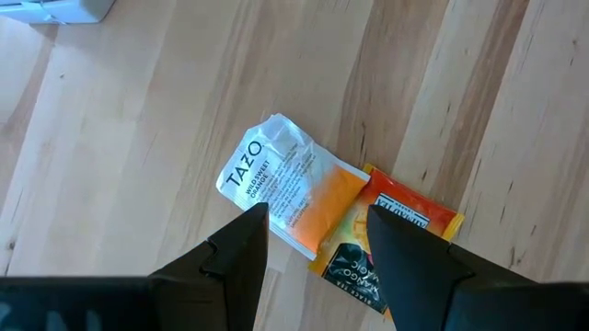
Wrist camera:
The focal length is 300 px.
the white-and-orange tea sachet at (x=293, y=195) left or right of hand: left
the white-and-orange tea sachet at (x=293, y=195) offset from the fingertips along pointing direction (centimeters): 7
